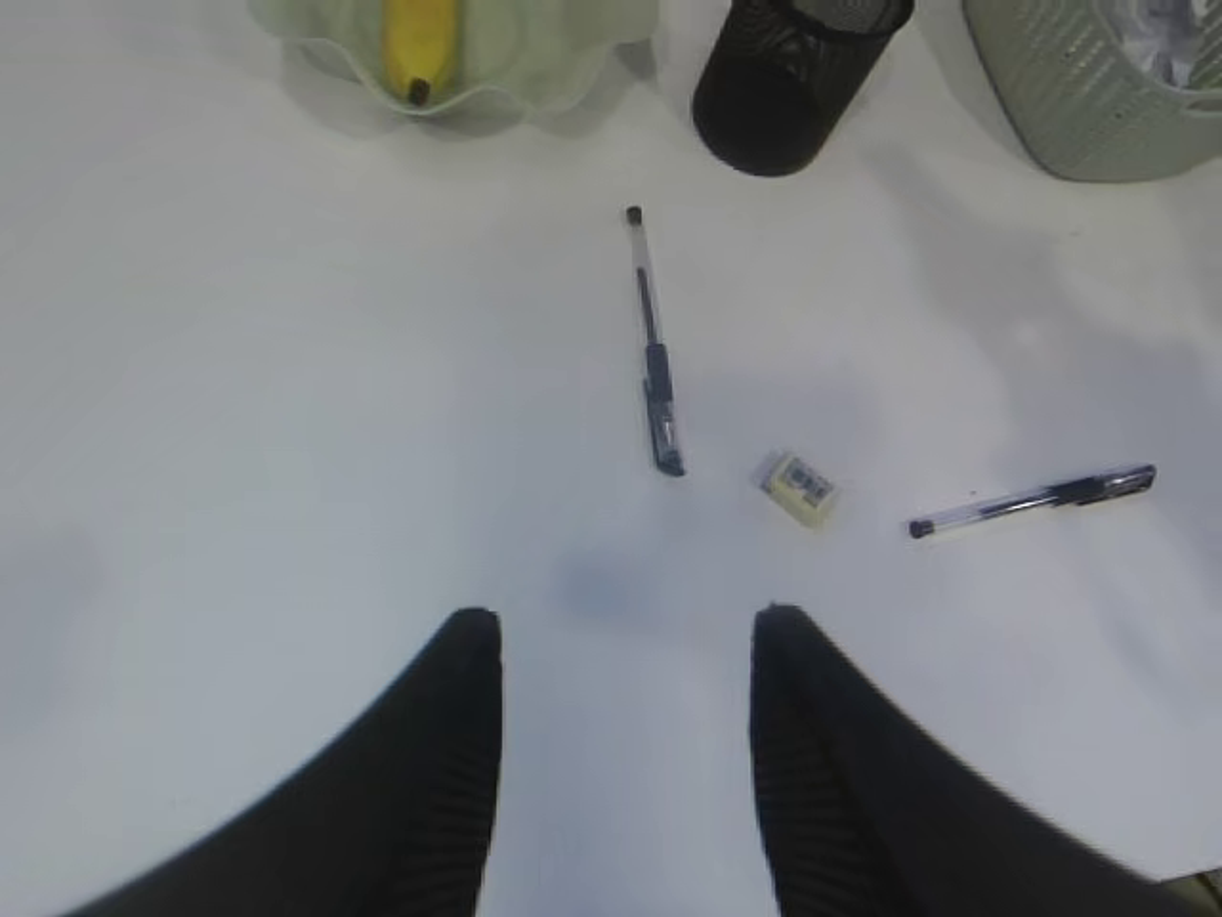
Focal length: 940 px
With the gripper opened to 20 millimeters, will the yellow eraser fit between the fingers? nope
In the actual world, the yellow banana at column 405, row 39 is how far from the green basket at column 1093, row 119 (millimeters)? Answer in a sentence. It comes to 378 millimeters.
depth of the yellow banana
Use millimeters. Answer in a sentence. Its depth is about 439 millimeters.
